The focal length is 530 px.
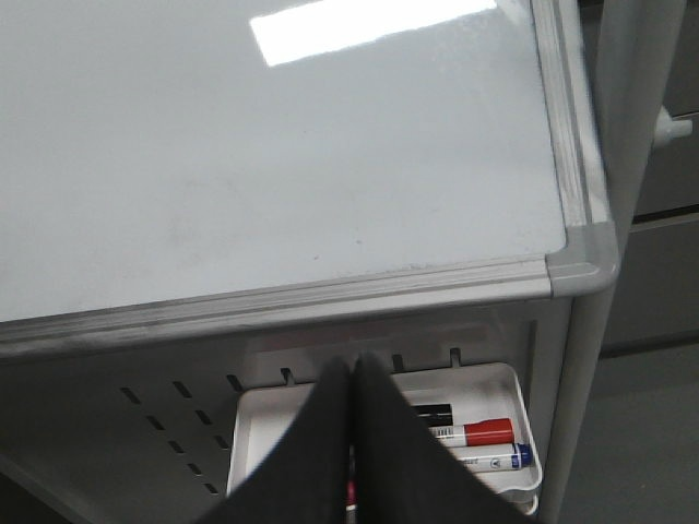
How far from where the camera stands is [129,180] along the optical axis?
0.932ft

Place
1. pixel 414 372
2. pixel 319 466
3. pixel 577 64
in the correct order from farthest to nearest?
pixel 414 372 → pixel 577 64 → pixel 319 466

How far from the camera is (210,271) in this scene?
0.907 ft

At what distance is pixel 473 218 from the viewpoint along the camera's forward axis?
26.4 cm

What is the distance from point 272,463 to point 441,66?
240mm

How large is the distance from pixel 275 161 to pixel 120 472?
371 millimetres

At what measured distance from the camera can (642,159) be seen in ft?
0.83

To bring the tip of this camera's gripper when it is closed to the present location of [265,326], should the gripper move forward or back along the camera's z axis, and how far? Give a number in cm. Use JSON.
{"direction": "forward", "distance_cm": 15.3}

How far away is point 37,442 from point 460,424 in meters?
0.35

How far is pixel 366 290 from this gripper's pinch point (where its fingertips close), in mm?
149

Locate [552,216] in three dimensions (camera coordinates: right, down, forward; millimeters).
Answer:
(95, -16, 259)

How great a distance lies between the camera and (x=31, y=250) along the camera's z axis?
0.28 meters

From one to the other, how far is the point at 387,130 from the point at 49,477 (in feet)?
1.52

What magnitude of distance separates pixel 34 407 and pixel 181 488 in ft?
0.59

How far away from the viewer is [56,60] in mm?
285

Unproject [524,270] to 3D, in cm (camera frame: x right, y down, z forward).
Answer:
(8.2, 0.9, 25.7)

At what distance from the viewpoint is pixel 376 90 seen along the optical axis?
276mm

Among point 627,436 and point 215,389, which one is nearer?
point 215,389

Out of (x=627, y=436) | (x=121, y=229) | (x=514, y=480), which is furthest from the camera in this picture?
(x=627, y=436)

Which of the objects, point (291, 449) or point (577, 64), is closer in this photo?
point (291, 449)

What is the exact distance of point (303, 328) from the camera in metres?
0.27

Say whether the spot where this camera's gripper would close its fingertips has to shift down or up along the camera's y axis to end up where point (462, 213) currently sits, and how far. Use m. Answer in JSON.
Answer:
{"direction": "up", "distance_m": 0.050}

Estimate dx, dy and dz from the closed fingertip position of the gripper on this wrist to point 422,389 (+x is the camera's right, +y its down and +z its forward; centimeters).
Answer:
(4.9, 7.0, 27.6)

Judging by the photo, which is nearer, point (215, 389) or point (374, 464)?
point (374, 464)

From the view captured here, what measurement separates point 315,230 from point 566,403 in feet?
0.82

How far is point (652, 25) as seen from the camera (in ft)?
0.67

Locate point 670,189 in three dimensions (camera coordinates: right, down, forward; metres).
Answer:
(0.501, -0.097, 0.854)
